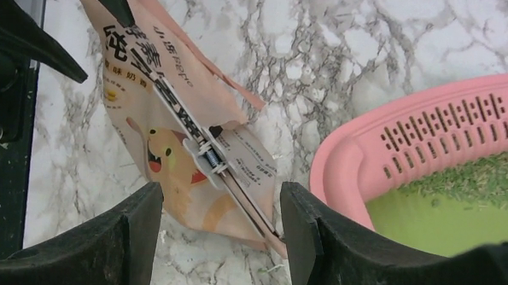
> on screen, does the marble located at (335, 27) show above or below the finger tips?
above
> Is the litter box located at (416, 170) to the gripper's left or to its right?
right
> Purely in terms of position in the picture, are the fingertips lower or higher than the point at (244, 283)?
higher
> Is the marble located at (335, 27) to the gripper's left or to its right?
right
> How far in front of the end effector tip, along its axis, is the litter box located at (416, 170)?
about 9.7 cm
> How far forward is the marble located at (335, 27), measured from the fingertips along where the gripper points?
about 33.3 cm
